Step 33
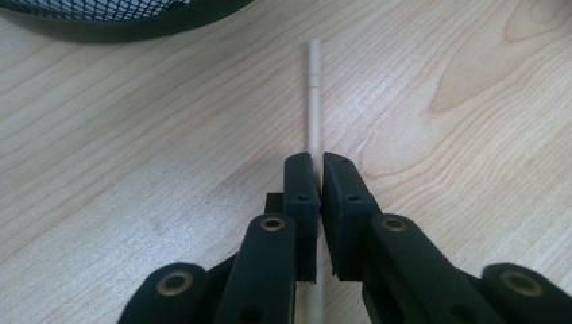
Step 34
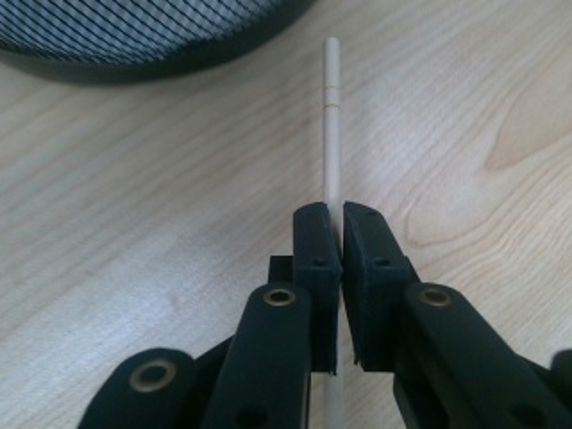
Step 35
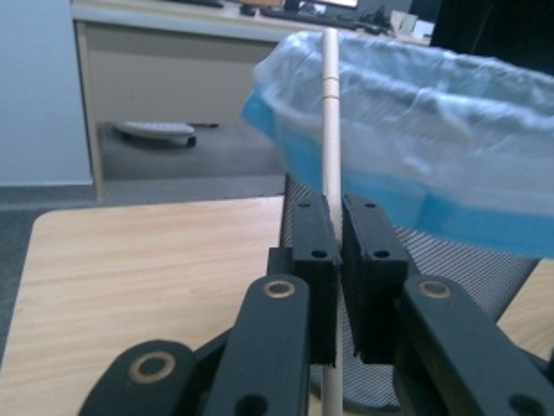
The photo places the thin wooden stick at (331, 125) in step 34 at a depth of 131 mm.
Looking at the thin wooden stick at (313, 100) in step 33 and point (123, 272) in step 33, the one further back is the thin wooden stick at (313, 100) in step 33.
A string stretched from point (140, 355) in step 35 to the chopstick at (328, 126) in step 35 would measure 94 mm.
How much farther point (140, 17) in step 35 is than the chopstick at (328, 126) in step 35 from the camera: 1176 mm.
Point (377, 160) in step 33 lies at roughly 118 mm from the camera.
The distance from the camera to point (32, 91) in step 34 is 150 mm.
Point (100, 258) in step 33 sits 105 mm from the camera.
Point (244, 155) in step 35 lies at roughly 2135 mm from the camera.
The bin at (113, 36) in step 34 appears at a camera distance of 132 mm.
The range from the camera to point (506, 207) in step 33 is 113 mm.
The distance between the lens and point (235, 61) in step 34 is 154 mm.
